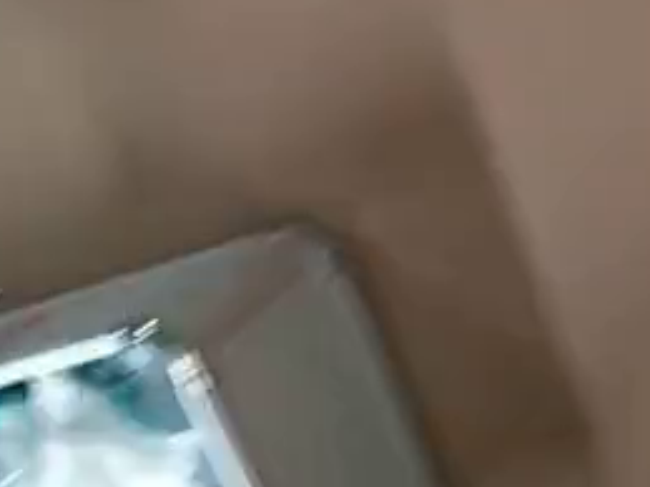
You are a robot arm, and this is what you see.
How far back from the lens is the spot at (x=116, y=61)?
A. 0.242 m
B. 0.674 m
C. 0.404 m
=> C.
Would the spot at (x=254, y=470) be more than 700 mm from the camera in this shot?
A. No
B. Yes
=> A.
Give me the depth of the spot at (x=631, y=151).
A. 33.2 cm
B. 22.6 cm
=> A.
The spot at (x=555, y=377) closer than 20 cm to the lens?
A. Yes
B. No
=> B.
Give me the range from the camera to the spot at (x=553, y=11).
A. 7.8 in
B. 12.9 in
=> B.
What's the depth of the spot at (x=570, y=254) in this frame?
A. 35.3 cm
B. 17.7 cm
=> A.
